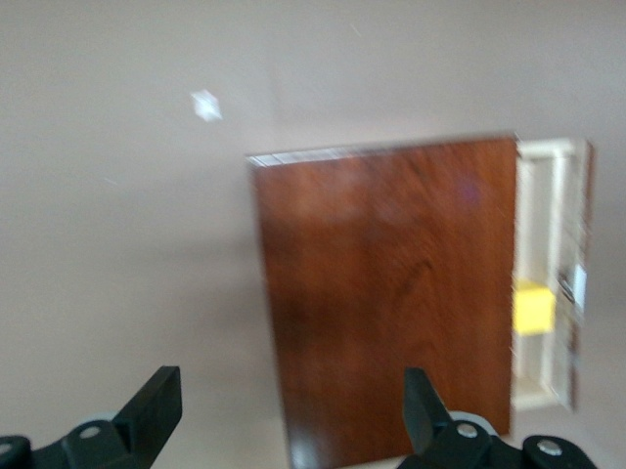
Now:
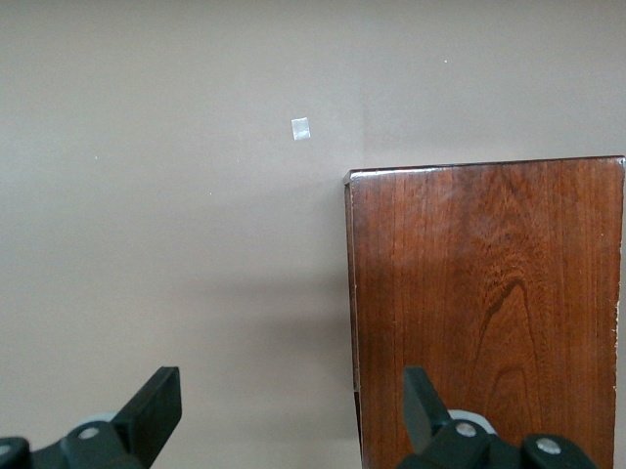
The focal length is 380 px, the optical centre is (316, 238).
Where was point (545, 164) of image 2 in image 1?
[447, 146]
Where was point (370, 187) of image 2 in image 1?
[273, 176]
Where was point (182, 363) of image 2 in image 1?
[99, 364]
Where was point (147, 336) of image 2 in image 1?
[55, 340]
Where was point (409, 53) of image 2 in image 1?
[318, 20]
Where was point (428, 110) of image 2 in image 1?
[341, 83]
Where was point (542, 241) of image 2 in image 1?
[446, 222]
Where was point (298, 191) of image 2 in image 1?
[210, 174]
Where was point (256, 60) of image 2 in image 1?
[148, 26]
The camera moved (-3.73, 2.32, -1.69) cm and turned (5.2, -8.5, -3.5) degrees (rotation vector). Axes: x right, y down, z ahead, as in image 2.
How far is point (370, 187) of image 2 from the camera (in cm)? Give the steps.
Match in image 1: (273, 176)
Lens distortion: small
Without the rotation = (273, 176) rotated by (-5.2, 8.5, 3.5) degrees = (332, 210)
Shift in x = 332 - 370 = -38 px
Pixels from centre = 332 - 316 = 16 px
Depth = (focal length × move right - pixels from centre × move ahead) / shift = (380 × (-3.73) - 16 × (-1.69)) / (-38) = (-1417.4 - (-27.04)) / (-38) = -1390.36 / (-38) = 36.6 cm
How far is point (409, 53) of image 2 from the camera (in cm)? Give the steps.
Match in image 1: (318, 20)
Lens distortion: small
Without the rotation = (318, 20) rotated by (-5.2, 8.5, 3.5) degrees = (385, 63)
Shift in x = 385 - 409 = -24 px
Pixels from centre = 385 - 316 = 69 px
Depth = (focal length × move right - pixels from centre × move ahead) / shift = (380 × (-3.73) - 69 × (-1.69)) / (-24) = (-1417.4 - (-116.61)) / (-24) = -1300.79 / (-24) = 54.2 cm
